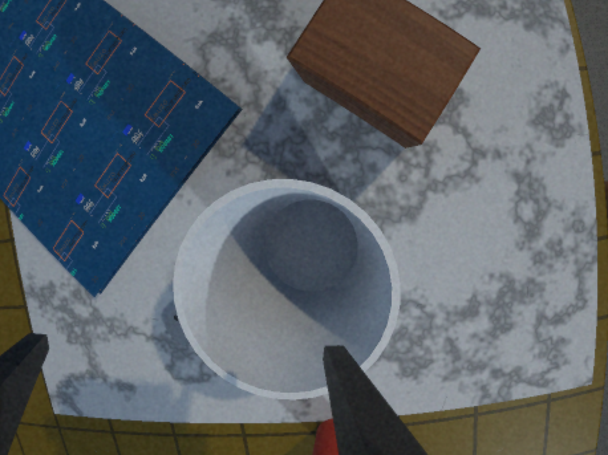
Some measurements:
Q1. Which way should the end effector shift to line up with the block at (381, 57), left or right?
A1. The lateral correction needed for the block at (381, 57) is to the right.

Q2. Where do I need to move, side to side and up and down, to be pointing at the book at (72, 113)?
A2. To aim the arm at the book at (72, 113), jog it 94 millimeters to the left and 19 millimeters up.

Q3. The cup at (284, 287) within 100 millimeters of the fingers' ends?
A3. no

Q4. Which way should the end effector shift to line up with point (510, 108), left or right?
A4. Horizontally, point (510, 108) is offset from the gripper to the right.

